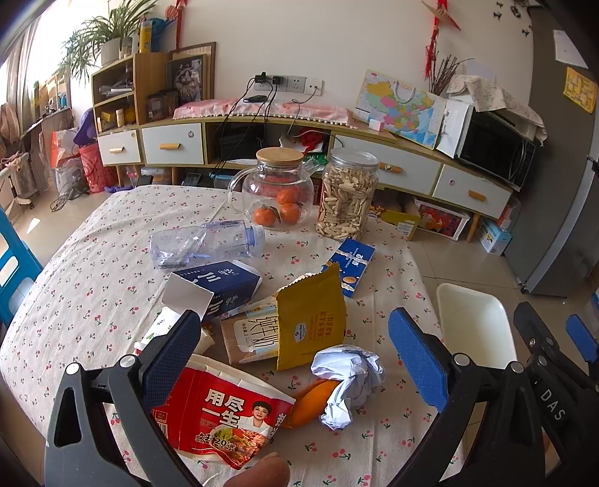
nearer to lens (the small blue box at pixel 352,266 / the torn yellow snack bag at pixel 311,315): The torn yellow snack bag
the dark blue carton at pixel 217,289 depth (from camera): 21.6 cm
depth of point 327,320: 21.0 cm
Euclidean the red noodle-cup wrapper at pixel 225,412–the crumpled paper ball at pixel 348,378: 11.1 cm
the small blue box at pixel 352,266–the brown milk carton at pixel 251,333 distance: 18.7 cm
